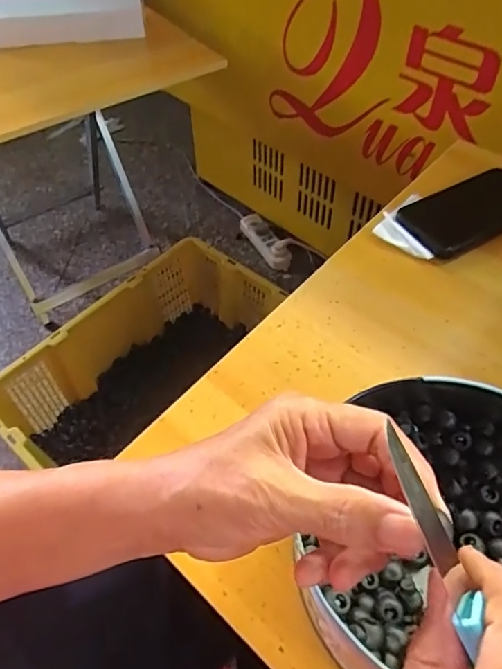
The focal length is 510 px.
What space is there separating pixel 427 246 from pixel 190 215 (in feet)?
3.071

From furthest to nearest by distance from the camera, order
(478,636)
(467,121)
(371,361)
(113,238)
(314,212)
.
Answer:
(113,238)
(314,212)
(467,121)
(371,361)
(478,636)

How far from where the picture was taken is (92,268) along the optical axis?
1262mm

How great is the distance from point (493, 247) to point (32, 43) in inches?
33.09

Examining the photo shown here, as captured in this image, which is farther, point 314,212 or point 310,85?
point 314,212

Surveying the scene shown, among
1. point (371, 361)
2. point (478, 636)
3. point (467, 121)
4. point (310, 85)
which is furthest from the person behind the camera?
point (310, 85)

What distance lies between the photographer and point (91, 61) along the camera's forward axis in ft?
2.783

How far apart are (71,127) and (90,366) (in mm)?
1037

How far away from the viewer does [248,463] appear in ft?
0.762

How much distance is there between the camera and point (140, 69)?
770mm

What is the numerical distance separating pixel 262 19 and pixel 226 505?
1.446 metres

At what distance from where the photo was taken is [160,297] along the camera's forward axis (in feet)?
3.223

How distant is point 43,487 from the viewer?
0.904 ft

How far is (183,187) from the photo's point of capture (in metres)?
1.404

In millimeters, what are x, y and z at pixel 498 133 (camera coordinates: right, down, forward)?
(329, -269, 671)

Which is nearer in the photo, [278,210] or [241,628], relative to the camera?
[241,628]

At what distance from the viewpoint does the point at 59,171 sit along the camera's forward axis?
4.842ft

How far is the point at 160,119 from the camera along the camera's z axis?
1.517 meters

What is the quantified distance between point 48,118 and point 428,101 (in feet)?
1.800

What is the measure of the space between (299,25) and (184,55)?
0.193 meters

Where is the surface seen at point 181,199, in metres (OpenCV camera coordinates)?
(-0.198, -0.382, 1.407)

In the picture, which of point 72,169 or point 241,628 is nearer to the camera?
point 241,628

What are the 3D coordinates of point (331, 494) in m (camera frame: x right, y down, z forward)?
(0.033, 0.065, 0.220)
